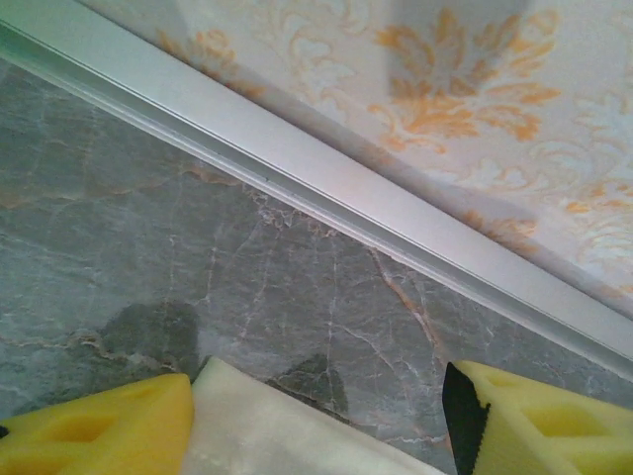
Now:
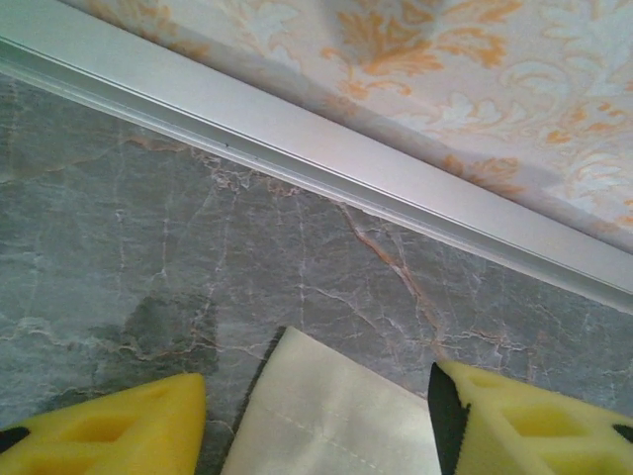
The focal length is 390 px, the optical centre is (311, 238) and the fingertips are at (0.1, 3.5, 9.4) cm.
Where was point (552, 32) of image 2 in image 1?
[583, 119]
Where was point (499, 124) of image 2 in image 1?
[523, 189]
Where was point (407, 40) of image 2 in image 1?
[451, 108]
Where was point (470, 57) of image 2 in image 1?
[505, 130]
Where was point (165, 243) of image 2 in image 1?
[211, 271]
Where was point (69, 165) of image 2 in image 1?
[133, 190]
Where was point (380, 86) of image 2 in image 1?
[417, 143]
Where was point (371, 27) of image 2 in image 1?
[419, 93]
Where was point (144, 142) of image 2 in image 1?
[201, 173]
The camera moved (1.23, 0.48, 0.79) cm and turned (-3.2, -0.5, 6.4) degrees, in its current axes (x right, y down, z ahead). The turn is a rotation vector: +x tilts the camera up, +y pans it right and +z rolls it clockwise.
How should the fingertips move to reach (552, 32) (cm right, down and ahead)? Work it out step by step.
Same point in image 1: (583, 119)
Lens distortion: small
With the camera's turn undone = (583, 119) rotated by (3.2, 0.5, -6.4) degrees = (577, 63)
Disparity in y = 63 − 32 = 31 px
Pixels from centre = 63 − 238 = -175 px
Depth = (focal length × move down − pixels from centre × move ahead) / disparity = (390 × 0.48 − (-175) × 0.79) / 31 = (187.2 − (-138.25)) / 31 = 325.45 / 31 = 10.5 cm
Right of the camera = (x − centre x) × depth / focal length = (552 − 311) × 10.5 / 390 = 6.5 cm
Down from the camera = (y − centre y) × depth / focal length = (32 − 238) × 10.5 / 390 = -5.5 cm
Offset = (right, down, depth) − fingertips = (6.5, -5.5, 10.5) − (0.1, 3.5, 9.4) = (6.4, -9.0, 1.1) cm
If I closed now, would that point be between the fingertips? no
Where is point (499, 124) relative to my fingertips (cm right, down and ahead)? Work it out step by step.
Same point in image 1: (523, 189)
Lens distortion: small
With the camera's turn undone = (523, 189) rotated by (3.2, 0.5, -6.4) degrees = (522, 142)
Disparity in x = 522 − 499 = 23 px
Pixels from centre = 522 − 311 = 211 px
Depth = (focal length × move right − pixels from centre × move ahead) / disparity = (390 × 1.23 − 211 × 0.79) / 23 = (479.7 − 166.69) / 23 = 313.01 / 23 = 13.6 cm
Right of the camera = (x − centre x) × depth / focal length = (499 − 311) × 13.6 / 390 = 6.6 cm
Down from the camera = (y − centre y) × depth / focal length = (124 − 238) × 13.6 / 390 = -4.0 cm
Offset = (right, down, depth) − fingertips = (6.6, -4.0, 13.6) − (0.1, 3.5, 9.4) = (6.5, -7.5, 4.2) cm
If I closed now, would that point be between the fingertips? no
